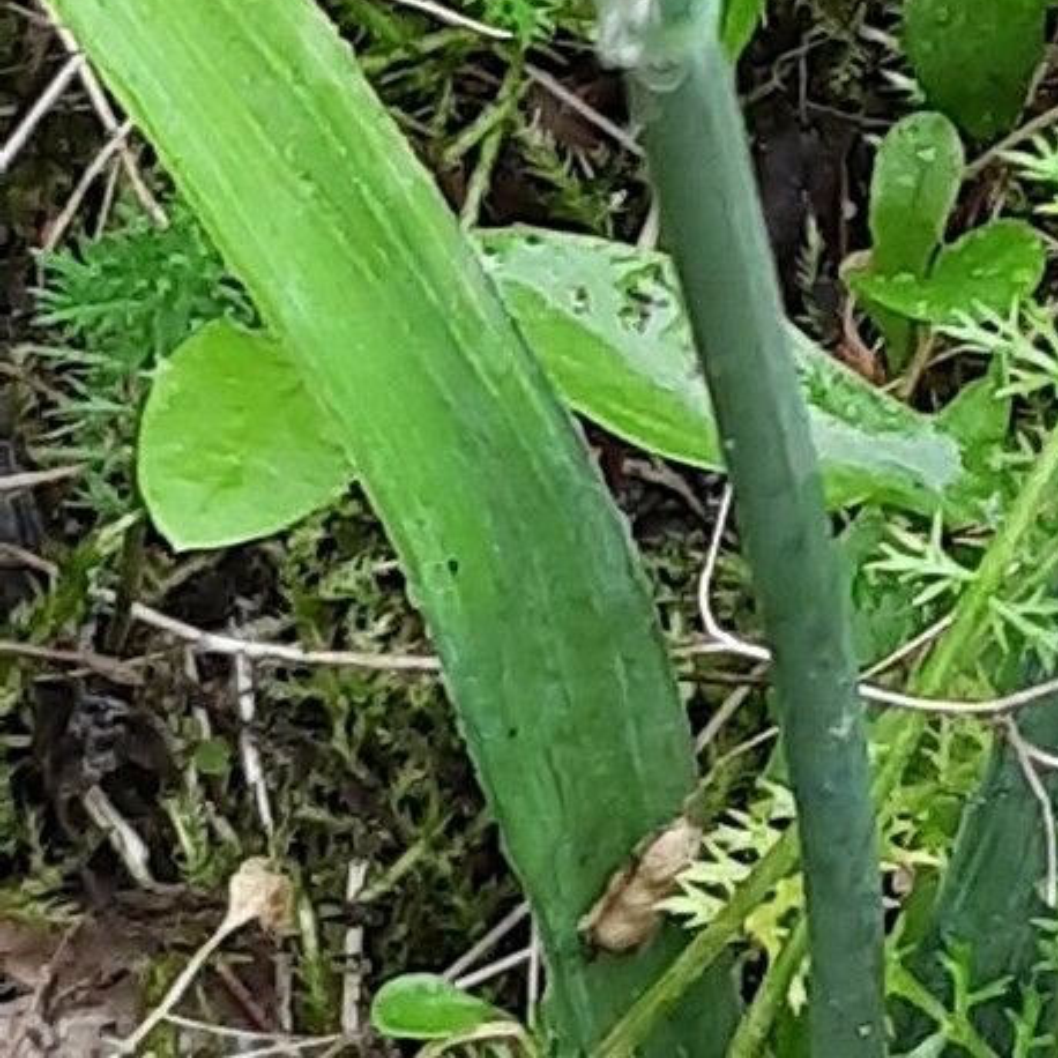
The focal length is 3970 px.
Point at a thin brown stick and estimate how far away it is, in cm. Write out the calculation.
Location: (278, 650)
Endpoints: (130, 615), (435, 671)
Size in pixels = √((435 - 130)² + (671 - 615)²) = 310 px
True size ≈ 3.2 cm
Distance = focal length · true size / size in pixels = 3970 · 3.2 / 310 = 41.0 cm
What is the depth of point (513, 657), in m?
0.332
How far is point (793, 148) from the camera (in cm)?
46.7
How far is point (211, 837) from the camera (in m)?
0.438
